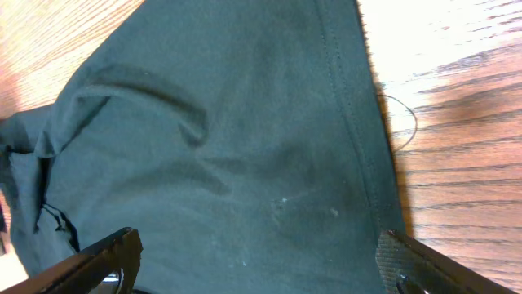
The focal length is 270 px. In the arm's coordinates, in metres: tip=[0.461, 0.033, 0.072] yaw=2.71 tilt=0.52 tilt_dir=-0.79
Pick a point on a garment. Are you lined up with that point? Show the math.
Garment: pixel (205, 142)
Going straight down, the gripper lands at: (320, 175)
Error right in the picture ≈ -0.090 m
Error up in the picture ≈ 0.009 m
Picture right, in the arm's axes = (cos(yaw), sin(yaw)) = (cos(2.71), sin(2.71)) = (-0.908, 0.418)
Picture up, in the arm's axes = (-sin(yaw), cos(yaw)) = (-0.418, -0.908)
Move = error right × picture right + error up × picture up = -0.090 × (-0.908, 0.418) + 0.009 × (-0.418, -0.908) = (0.078, -0.046) m
Goal = tip + move = (0.461, 0.033) + (0.078, -0.046) = (0.539, -0.013) m
Distance to move = √(0.078² + (-0.046)²) = 0.091 m
Lined up (within 0.02 m)? 0.091 ≥ 0.02, so no
